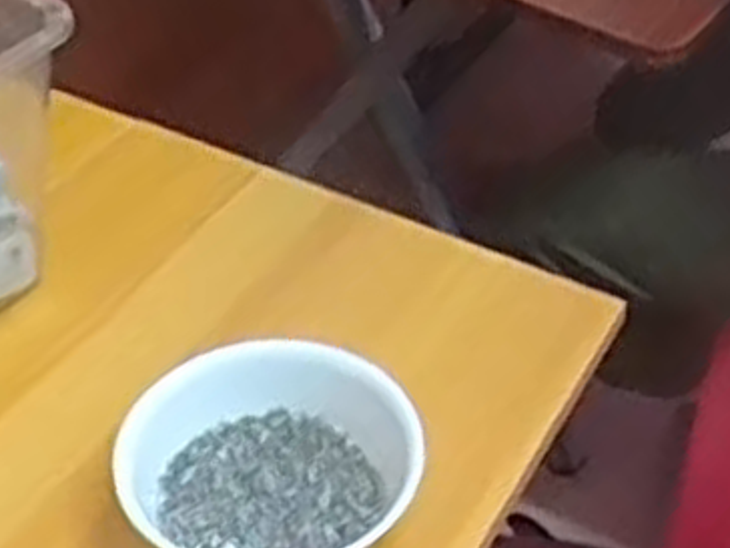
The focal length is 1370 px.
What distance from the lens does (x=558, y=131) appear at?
1.063m

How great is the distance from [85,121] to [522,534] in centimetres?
54.2

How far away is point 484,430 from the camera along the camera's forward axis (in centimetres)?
63.8

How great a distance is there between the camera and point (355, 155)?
1126mm

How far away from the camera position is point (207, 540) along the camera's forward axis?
55.7 cm

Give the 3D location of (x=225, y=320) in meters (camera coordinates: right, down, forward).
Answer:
(-0.066, 0.021, 0.680)

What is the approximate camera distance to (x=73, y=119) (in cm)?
77.9

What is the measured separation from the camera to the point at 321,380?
0.581m

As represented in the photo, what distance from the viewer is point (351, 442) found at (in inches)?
23.10

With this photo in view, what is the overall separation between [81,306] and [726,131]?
1.622 ft

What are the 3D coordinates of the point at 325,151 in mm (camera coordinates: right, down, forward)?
(-31, -101, 1136)

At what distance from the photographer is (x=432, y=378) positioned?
0.664m

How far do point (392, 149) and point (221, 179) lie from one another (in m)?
0.394

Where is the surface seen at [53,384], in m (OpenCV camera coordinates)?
(-0.141, 0.049, 0.654)

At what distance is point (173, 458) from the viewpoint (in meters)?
0.577

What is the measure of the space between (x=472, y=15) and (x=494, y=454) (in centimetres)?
49.0

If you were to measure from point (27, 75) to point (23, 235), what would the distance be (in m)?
0.088

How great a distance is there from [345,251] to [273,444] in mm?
142
